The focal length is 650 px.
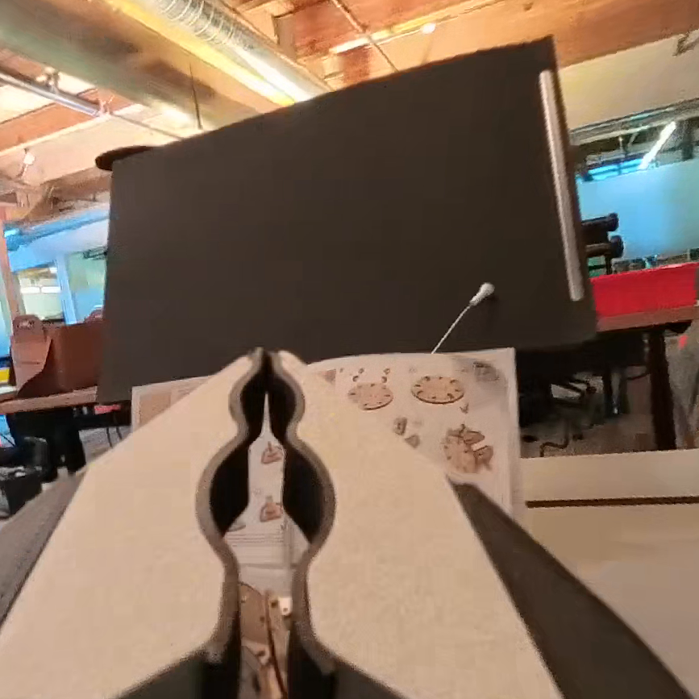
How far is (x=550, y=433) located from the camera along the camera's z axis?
3588 millimetres

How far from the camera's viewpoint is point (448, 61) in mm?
639

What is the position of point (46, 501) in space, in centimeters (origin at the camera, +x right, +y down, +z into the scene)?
(-4.3, 2.1, 8.4)

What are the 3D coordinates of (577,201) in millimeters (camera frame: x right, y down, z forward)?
(179, -114, 574)

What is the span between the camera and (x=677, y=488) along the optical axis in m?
0.592

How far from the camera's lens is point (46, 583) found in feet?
0.234

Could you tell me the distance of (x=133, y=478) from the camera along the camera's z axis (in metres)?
0.090

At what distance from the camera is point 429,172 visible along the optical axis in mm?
609

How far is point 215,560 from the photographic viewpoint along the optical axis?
0.078 metres

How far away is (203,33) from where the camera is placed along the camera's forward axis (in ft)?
13.180

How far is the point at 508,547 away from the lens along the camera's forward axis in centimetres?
8.5
